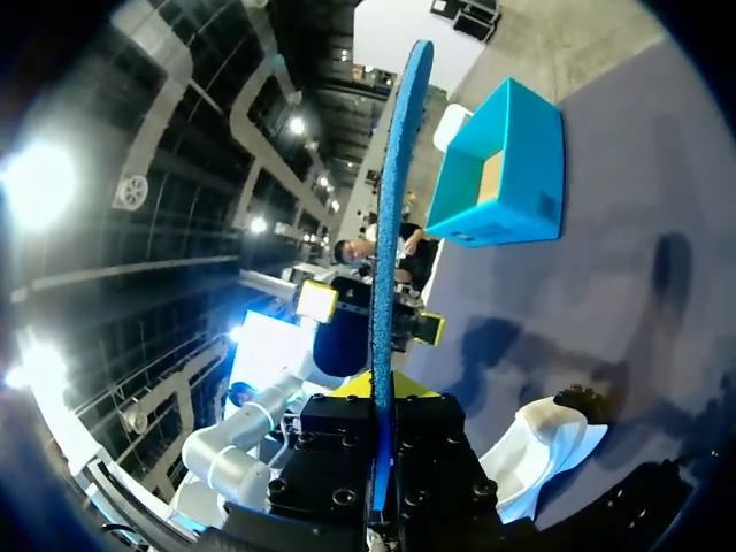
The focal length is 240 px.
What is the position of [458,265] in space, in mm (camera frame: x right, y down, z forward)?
(227, -54, 716)

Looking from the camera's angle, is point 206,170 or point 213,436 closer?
point 213,436

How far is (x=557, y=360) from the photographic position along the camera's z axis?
0.268 m

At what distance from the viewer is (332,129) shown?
697.8cm

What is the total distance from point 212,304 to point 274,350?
18.423 feet

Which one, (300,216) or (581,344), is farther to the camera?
(300,216)

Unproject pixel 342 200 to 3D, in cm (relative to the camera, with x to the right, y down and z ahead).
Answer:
(-138.2, -271.1, 758.8)

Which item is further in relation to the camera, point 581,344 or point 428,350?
point 428,350

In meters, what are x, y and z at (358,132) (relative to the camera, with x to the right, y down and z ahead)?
(-0.865, -5.029, 6.972)

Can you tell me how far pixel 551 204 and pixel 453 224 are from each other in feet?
0.713

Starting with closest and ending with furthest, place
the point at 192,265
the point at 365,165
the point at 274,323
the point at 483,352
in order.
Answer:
the point at 483,352
the point at 274,323
the point at 192,265
the point at 365,165

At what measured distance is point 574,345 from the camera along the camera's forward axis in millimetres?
246

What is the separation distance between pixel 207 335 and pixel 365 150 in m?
7.761

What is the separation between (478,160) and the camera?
65.1 cm

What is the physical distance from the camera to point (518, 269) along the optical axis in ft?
1.390

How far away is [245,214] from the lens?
595.4cm

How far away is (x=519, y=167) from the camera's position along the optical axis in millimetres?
298

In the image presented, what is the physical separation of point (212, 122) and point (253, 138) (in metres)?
1.428

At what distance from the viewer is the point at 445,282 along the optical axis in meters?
0.786

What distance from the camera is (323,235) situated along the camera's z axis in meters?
7.601

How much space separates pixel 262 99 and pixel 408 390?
24.086ft

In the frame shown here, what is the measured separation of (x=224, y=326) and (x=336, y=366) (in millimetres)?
7837

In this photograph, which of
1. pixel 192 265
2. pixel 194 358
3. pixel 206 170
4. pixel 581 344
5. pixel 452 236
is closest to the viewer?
pixel 581 344
